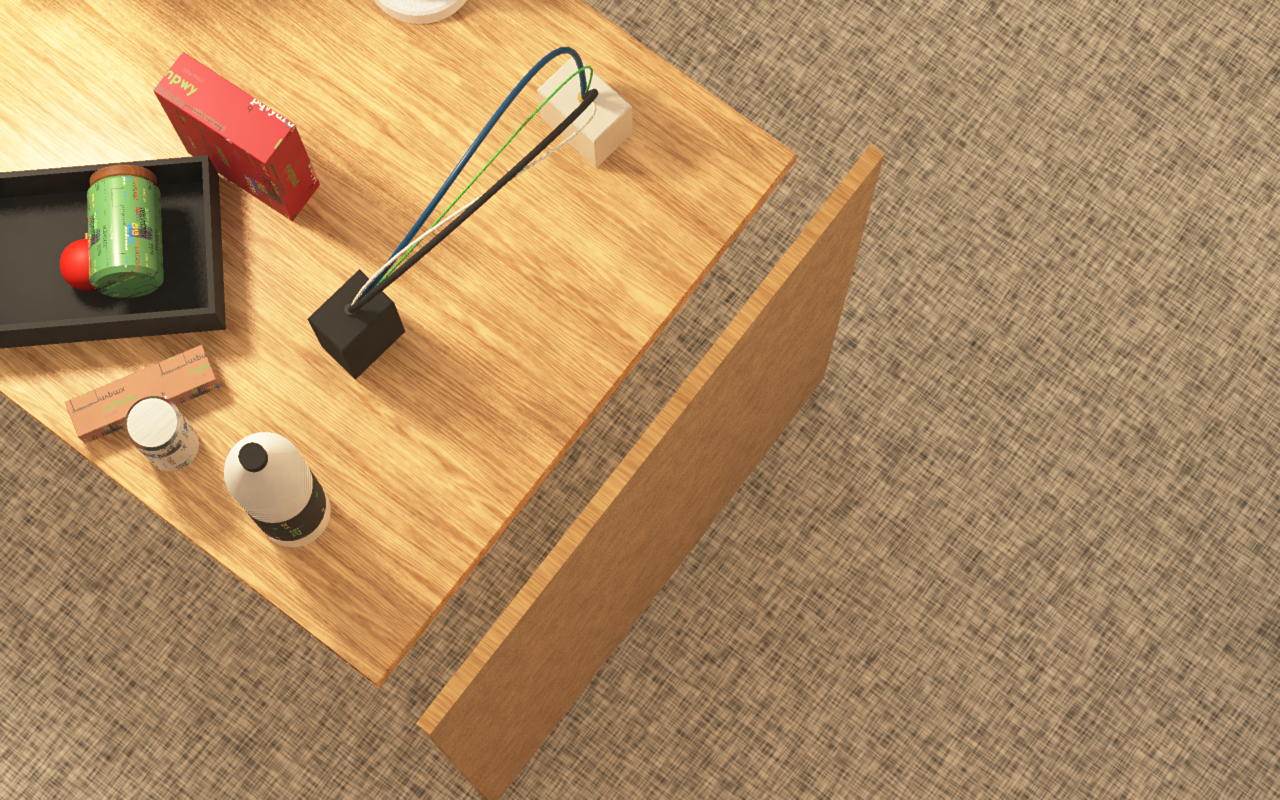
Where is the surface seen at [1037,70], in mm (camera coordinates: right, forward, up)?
(657, 4019, 545)

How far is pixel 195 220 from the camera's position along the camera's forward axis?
3008 mm

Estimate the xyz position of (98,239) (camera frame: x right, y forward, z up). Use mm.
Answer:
(-641, 2878, 190)

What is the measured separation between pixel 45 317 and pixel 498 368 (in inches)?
22.04

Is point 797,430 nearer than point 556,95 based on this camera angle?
No

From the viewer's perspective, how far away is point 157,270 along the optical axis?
2884 mm

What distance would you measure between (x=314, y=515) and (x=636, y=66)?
70.5cm

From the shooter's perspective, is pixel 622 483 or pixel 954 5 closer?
pixel 622 483

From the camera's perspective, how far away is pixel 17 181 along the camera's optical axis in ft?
9.722

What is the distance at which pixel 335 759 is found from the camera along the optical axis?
3760mm

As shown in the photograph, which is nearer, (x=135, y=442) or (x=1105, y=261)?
(x=135, y=442)

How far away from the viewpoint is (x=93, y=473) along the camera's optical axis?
3870 mm

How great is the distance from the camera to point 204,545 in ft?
9.562

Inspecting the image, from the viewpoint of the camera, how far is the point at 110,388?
292.1 centimetres

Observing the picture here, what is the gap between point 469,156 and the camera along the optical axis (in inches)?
105.78

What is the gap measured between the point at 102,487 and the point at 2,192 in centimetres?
95.5

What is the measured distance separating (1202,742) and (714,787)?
0.757 metres
